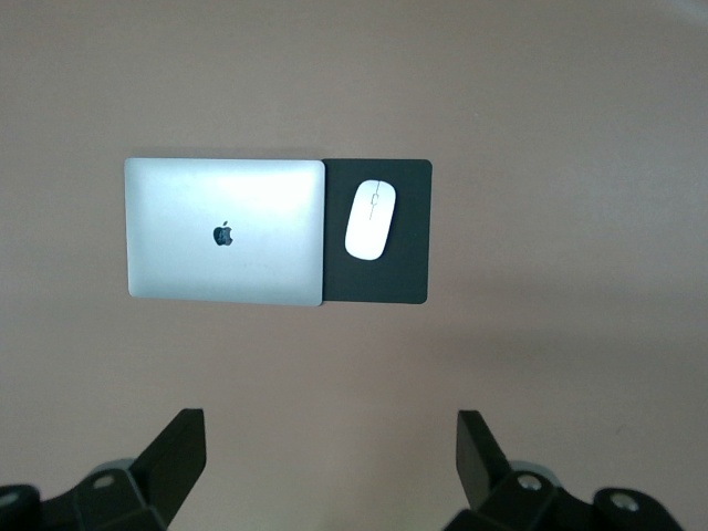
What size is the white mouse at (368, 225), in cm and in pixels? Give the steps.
Physical size ≈ 11.4 cm
Edges: (361, 257), (379, 180)
Size in pixels = √((379 − 361)² + (257 − 180)²) = 79 px
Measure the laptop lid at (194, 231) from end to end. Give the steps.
Physical size ≈ 30.3 cm
Edges: (126, 230), (322, 233)
Size in pixels = √((322 − 126)² + (233 − 230)²) = 196 px
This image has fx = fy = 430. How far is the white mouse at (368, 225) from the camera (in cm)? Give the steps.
Distance from the camera = focal length × physical size / size in pixels = 430 × 11.4 / 79 = 62.1 cm
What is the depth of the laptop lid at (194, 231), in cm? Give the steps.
Distance from the camera = focal length × physical size / size in pixels = 430 × 30.3 / 196 = 66.5 cm
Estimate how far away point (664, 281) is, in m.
0.600
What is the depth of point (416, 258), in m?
0.624
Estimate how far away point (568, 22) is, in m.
0.572
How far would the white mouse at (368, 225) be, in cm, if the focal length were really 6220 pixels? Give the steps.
Distance from the camera = focal length × physical size / size in pixels = 6220 × 11.4 / 79 = 897.6 cm
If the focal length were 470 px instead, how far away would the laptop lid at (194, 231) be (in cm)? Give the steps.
Distance from the camera = focal length × physical size / size in pixels = 470 × 30.3 / 196 = 72.7 cm
